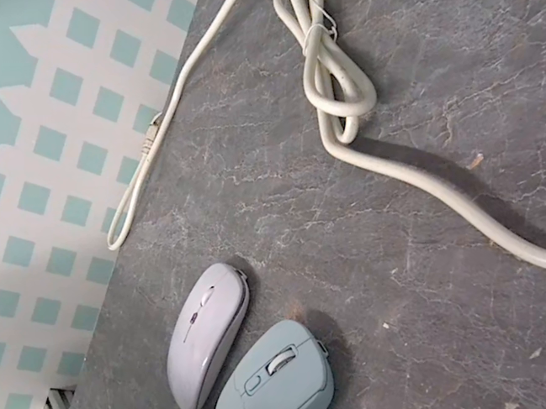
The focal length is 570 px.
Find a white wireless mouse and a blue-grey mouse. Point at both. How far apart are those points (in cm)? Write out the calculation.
White wireless mouse: pixel (214, 306), depth: about 40.8 cm
Blue-grey mouse: pixel (276, 397), depth: about 32.5 cm
Offset in the image plane: about 5.9 cm
Depth offset = 40.8 - 32.5 = 8.3 cm
Total distance = sqrt(offset in the image plane^2 + depth offset^2) = sqrt(5.9^2 + 8.3^2) = 10.2 cm
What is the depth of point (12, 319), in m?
0.67
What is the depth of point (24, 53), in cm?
58.7
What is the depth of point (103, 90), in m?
0.64
